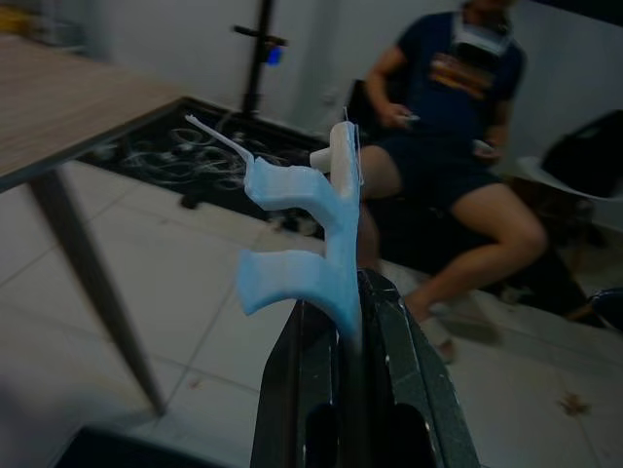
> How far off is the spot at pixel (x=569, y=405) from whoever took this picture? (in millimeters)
1063 mm.
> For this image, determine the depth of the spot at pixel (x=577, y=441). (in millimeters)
964 mm.
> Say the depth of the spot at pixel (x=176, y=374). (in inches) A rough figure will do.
34 in.
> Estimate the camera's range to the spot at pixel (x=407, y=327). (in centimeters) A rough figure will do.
8 cm.
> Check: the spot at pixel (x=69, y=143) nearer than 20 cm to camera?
No.
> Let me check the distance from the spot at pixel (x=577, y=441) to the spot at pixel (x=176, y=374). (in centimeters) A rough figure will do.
97 cm.
